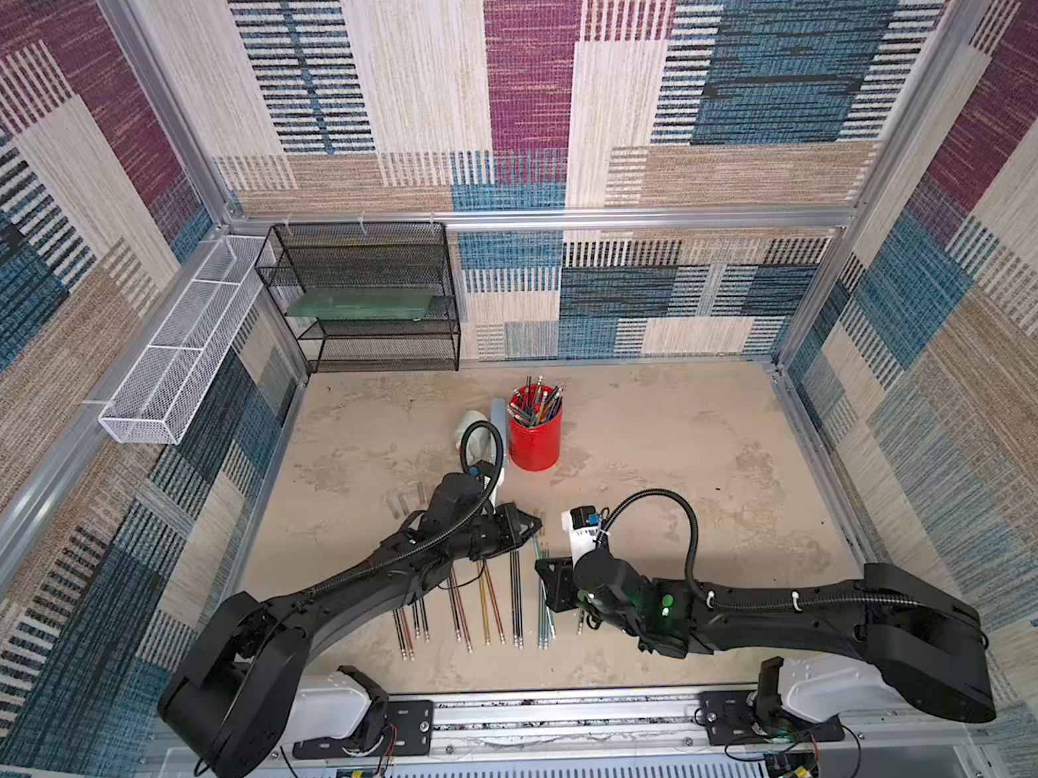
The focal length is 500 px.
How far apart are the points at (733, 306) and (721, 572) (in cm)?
60.5
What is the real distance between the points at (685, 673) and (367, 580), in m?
0.546
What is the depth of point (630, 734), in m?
0.748
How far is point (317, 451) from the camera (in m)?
1.086
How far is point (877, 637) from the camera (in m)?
0.434
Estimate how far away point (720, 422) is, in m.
1.119
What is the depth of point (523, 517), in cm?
81.0
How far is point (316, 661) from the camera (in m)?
0.491
